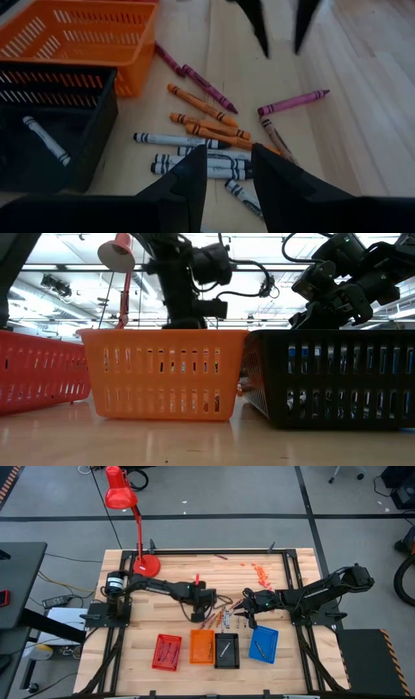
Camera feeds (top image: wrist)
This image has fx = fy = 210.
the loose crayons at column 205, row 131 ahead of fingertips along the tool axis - 8.9 centimetres.
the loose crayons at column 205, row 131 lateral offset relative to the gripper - Left: 1.5 centimetres.
